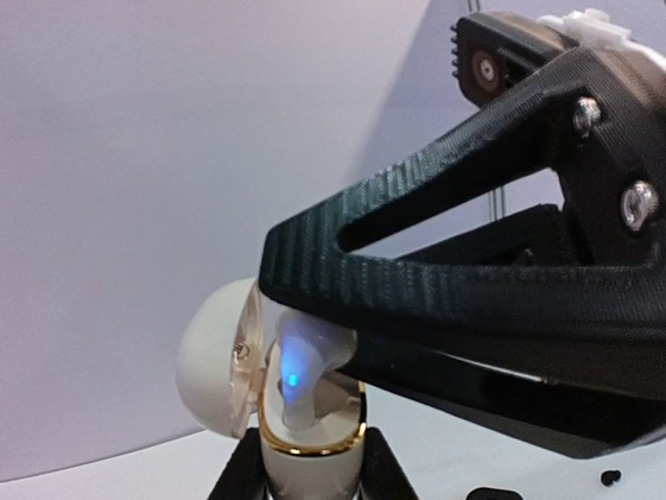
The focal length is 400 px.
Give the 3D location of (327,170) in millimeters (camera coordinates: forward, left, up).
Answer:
(657, 9, 131)

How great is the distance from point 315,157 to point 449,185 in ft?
1.944

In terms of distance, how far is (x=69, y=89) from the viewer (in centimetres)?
42.0

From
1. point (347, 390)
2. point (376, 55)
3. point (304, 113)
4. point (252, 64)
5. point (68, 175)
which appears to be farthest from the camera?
point (376, 55)

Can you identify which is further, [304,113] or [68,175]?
[304,113]

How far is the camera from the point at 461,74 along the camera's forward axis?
140mm

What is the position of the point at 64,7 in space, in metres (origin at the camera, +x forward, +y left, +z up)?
(0.389, 0.356, 0.323)

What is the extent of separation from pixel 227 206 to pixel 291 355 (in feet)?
1.734

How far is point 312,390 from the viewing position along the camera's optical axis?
71mm

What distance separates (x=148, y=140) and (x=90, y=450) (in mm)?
471

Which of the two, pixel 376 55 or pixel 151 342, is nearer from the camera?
pixel 151 342

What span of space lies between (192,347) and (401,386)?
41 mm

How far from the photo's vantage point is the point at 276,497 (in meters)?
0.075

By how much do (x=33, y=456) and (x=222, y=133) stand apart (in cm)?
57.3

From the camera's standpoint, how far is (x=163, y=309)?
1.754 feet

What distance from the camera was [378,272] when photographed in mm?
61

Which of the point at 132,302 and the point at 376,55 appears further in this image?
the point at 376,55

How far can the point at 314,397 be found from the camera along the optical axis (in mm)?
72

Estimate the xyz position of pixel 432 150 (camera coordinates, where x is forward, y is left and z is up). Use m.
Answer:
(0.069, -0.018, 0.018)

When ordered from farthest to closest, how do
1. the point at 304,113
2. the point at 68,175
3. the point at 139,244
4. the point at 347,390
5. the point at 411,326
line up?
the point at 304,113 > the point at 139,244 > the point at 68,175 > the point at 347,390 > the point at 411,326

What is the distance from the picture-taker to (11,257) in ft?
1.333

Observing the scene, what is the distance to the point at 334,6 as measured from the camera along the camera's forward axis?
24.38 inches

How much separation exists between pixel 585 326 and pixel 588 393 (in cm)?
3.7
